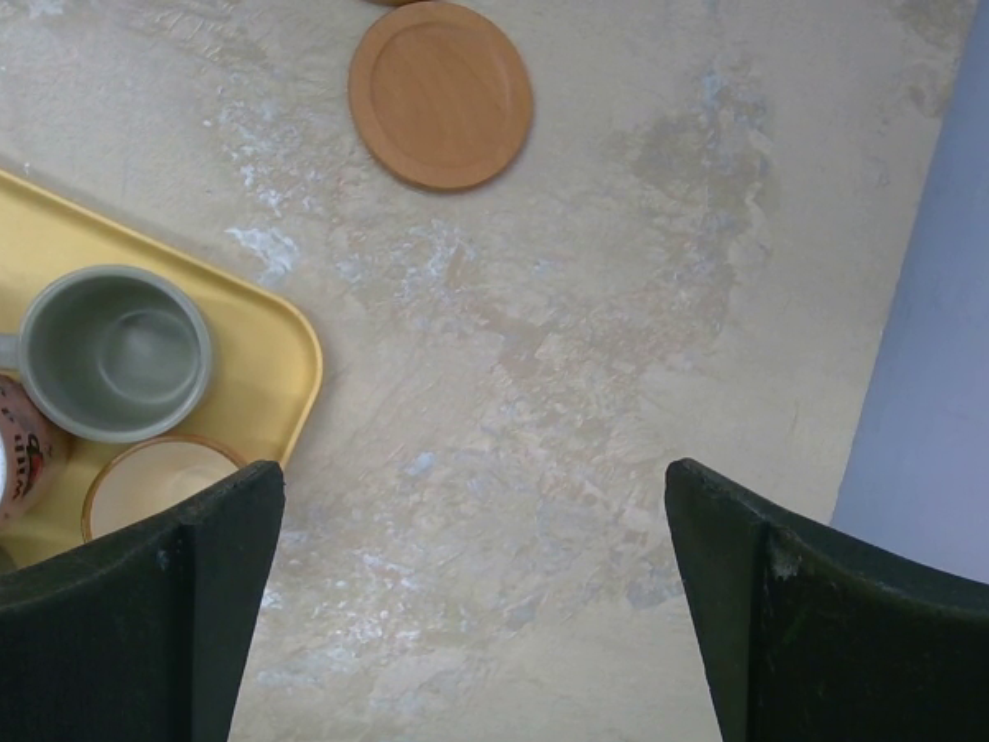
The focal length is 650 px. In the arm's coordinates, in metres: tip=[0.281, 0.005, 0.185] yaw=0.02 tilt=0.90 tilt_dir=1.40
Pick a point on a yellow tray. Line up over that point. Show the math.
Yellow tray: pixel (7, 231)
Spot straight below the gripper: (395, 430)
Gap right in the picture ≈ -0.167 m
Gap up in the picture ≈ 0.089 m
Picture right, in the arm's axes = (cos(yaw), sin(yaw)) = (cos(0.02), sin(0.02)) = (1.000, 0.020)
Picture up, in the arm's axes = (-sin(yaw), cos(yaw)) = (-0.020, 1.000)
Move = gap right × picture right + gap up × picture up = -0.167 × (1.000, 0.020) + 0.089 × (-0.020, 1.000) = (-0.169, 0.086) m
New position = tip + move = (0.281, 0.005) + (-0.169, 0.086) = (0.112, 0.091) m
Length of the move = √((-0.169)² + 0.086²) = 0.190 m
Lined up before moving (within 0.02 m)? 0.190 ≥ 0.02, so no
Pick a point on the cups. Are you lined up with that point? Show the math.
Cups: pixel (117, 354)
Spot straight below the gripper: (395, 430)
Gap right in the picture ≈ -0.122 m
Gap up in the picture ≈ 0.036 m
Picture right, in the arm's axes = (cos(yaw), sin(yaw)) = (cos(0.02), sin(0.02)) = (1.000, 0.020)
Picture up, in the arm's axes = (-sin(yaw), cos(yaw)) = (-0.020, 1.000)
Move = gap right × picture right + gap up × picture up = -0.122 × (1.000, 0.020) + 0.036 × (-0.020, 1.000) = (-0.123, 0.034) m
New position = tip + move = (0.281, 0.005) + (-0.123, 0.034) = (0.158, 0.039) m
Length of the move = √((-0.123)² + 0.034²) = 0.128 m
Lined up (within 0.02 m)? 0.128 ≥ 0.02, so no
